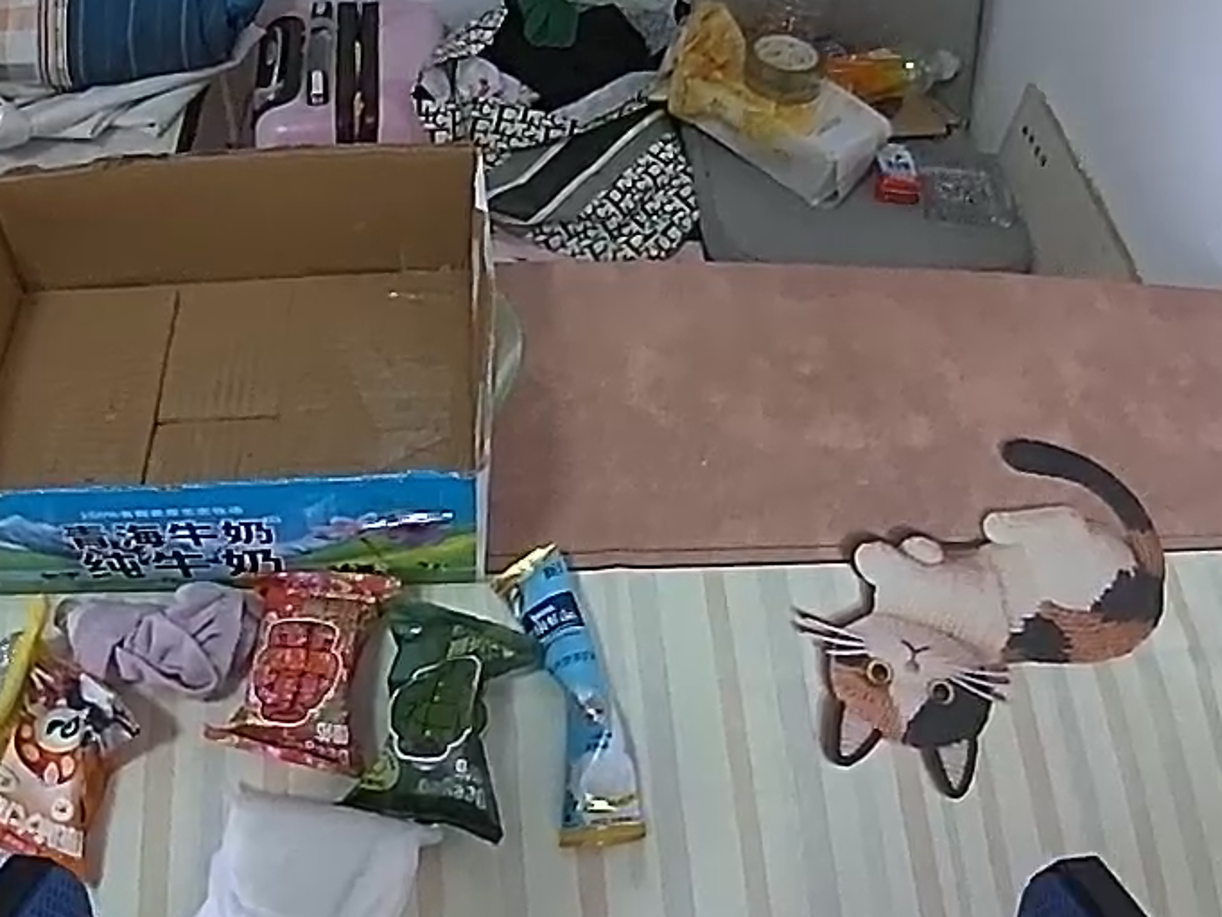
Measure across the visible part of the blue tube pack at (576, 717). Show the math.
Physical size ≈ 16.1 cm
Opposite edges: (534, 552), (608, 844)
Size in the image = √((608 − 534)² + (844 − 552)²) = 301 px
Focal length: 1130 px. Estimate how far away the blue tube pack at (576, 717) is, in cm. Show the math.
Distance = focal length × physical size ÷ size in the image = 1130 × 16.1 ÷ 301 = 60.4 cm
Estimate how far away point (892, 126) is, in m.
1.272
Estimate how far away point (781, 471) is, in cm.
66.8
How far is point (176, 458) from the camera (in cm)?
63.7
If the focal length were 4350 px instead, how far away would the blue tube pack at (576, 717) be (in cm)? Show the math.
Distance = focal length × physical size ÷ size in the image = 4350 × 16.1 ÷ 301 = 232.7 cm
